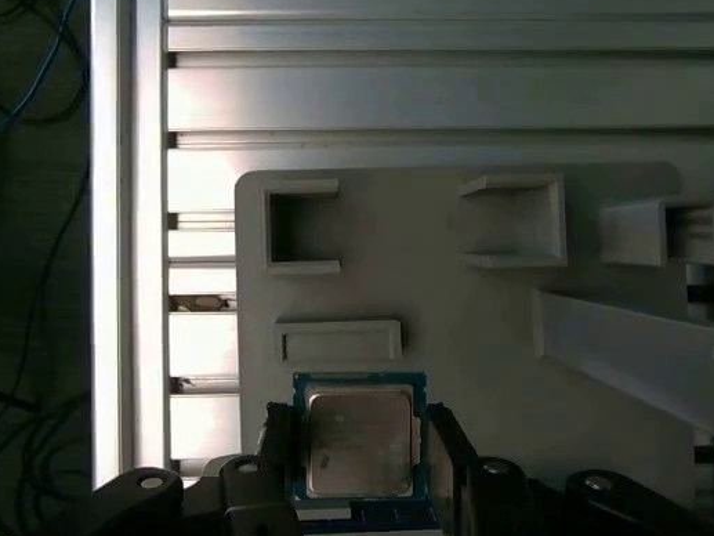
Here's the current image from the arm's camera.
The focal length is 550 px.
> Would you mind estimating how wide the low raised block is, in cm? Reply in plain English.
The estimated width of the low raised block is 1.9 centimetres.
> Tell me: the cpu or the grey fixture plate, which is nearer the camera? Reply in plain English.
Between the grey fixture plate and the cpu, the nearer to the camera turns out to be the cpu.
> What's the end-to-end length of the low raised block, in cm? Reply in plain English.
End to end, the low raised block spans about 5.6 centimetres.
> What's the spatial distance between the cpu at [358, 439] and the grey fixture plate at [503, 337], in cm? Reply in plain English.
The distance separating the cpu and the grey fixture plate is roughly 13.3 centimetres.
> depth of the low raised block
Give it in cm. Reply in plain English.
The distance from the camera to the low raised block is 25.1 centimetres.
